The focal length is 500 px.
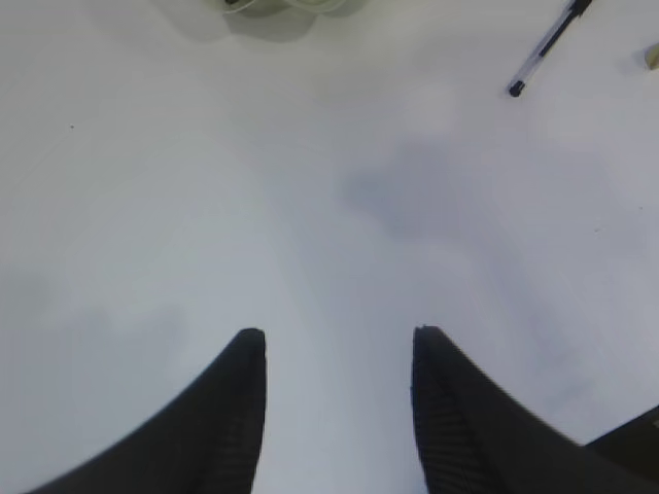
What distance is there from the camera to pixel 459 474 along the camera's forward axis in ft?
0.28

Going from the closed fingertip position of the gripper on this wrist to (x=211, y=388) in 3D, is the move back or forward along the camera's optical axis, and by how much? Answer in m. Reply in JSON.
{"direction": "back", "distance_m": 0.031}

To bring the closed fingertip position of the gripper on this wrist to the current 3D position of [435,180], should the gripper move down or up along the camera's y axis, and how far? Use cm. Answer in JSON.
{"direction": "up", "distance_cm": 6.7}

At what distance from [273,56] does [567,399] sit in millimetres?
318

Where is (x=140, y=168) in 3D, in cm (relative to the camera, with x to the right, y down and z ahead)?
(-14.1, -4.5, 37.7)

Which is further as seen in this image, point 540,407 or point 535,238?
point 535,238

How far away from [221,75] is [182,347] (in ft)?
0.67

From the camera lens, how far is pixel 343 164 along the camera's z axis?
370mm

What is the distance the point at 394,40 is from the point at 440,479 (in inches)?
13.94

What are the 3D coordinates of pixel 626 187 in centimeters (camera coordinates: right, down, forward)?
(20.5, -2.9, 35.5)

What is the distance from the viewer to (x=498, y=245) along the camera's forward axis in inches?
13.77

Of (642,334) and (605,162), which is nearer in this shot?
(642,334)

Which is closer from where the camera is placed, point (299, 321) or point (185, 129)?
point (299, 321)

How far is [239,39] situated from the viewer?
39.9 centimetres

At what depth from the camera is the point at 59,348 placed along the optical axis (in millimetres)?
348

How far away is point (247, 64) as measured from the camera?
0.39 meters

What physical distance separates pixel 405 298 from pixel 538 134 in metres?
0.15

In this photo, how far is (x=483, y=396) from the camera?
86 mm

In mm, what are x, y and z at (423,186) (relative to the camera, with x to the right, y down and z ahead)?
(67, -31, 363)

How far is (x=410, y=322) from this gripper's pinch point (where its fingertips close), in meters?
0.23

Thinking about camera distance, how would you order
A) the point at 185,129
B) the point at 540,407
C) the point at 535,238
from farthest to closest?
the point at 185,129 → the point at 535,238 → the point at 540,407

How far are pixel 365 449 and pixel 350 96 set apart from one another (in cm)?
24.7

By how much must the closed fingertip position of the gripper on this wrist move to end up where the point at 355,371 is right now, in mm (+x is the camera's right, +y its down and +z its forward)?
(14, 62, 215)

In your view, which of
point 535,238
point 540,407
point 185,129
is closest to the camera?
point 540,407

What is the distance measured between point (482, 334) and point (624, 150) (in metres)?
0.17

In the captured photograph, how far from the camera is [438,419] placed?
0.10 meters

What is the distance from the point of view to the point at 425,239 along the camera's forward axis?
0.35 metres
